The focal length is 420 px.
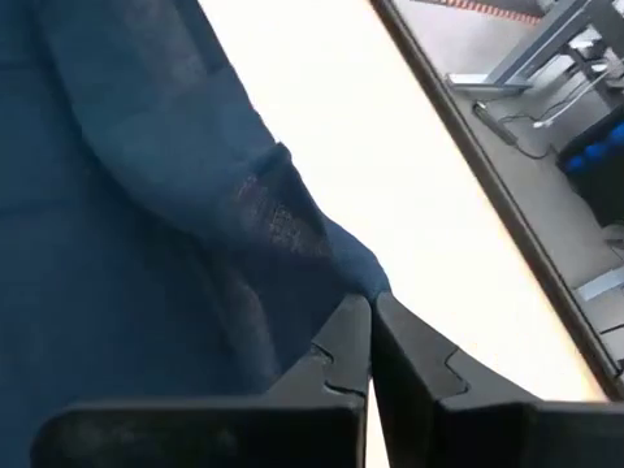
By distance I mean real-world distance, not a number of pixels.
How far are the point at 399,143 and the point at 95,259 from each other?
32.2 centimetres

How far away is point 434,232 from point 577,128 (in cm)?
245.8

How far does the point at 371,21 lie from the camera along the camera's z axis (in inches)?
21.69

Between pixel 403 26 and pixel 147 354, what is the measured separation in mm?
502

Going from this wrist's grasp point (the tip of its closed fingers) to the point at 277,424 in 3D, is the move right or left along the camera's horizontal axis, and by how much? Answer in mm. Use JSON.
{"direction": "left", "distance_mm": 19}

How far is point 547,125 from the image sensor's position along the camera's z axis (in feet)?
7.866

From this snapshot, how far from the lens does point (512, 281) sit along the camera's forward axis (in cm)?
43.5

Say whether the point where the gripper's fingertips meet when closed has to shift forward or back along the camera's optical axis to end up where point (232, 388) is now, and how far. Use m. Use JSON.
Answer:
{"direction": "forward", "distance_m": 0.163}

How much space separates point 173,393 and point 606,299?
2.222m

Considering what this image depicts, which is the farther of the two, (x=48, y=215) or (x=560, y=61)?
(x=560, y=61)

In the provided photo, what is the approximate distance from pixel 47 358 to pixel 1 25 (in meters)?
0.259

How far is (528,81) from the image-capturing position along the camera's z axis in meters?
2.512

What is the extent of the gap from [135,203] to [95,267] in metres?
0.053

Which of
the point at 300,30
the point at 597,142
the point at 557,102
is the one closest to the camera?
the point at 300,30

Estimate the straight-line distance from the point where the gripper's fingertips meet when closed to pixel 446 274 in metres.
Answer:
0.316

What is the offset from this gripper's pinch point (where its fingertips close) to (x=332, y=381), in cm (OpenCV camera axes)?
(-1.4, 0.3, -4.7)

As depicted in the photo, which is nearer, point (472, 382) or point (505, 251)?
point (472, 382)

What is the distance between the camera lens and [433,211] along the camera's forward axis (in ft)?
1.430

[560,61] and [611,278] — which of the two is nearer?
[611,278]

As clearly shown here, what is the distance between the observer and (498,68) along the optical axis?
2.362 m

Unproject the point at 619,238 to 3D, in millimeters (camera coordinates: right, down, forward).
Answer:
(1693, 25, 2214)

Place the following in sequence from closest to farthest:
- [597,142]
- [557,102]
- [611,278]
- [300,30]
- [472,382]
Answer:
[472,382]
[300,30]
[611,278]
[597,142]
[557,102]

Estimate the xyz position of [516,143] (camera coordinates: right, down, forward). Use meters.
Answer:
(1.113, -0.491, 2.226)

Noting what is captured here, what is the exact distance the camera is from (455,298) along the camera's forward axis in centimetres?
39.4

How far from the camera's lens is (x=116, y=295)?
0.277 meters

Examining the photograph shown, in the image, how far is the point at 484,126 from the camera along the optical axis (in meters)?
2.170

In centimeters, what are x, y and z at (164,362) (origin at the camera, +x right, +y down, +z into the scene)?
(-9.2, 8.0, 26.8)
